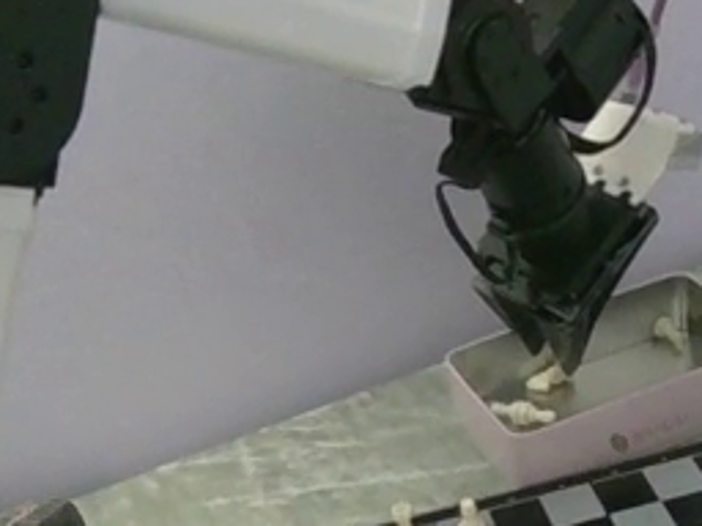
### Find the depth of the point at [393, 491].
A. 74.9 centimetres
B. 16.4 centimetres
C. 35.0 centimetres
A.

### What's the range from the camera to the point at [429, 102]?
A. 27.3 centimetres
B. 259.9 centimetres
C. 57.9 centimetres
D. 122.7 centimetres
C.

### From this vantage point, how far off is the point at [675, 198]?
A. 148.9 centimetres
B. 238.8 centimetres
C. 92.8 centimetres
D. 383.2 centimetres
C.

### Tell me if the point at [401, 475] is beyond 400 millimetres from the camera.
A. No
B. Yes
B.

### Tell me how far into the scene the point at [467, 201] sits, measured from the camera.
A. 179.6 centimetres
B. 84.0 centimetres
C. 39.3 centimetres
B.

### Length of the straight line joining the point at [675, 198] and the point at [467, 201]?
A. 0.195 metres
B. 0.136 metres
A.

